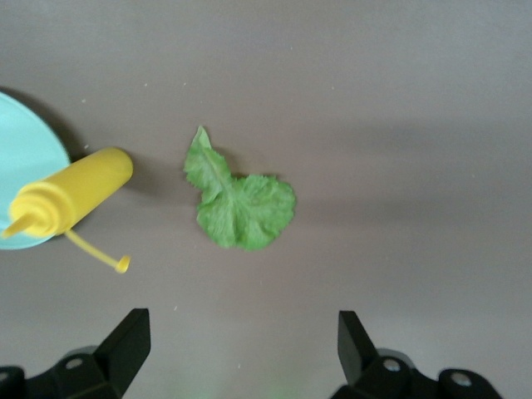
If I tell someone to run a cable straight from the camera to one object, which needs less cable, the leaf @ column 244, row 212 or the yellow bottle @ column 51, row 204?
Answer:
the yellow bottle
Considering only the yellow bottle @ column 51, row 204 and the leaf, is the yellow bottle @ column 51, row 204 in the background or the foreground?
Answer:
the foreground
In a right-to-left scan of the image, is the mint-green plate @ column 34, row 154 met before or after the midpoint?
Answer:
after
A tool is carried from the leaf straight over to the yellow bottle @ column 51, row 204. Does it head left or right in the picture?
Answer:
left
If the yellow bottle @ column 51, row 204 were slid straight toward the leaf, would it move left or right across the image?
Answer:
right
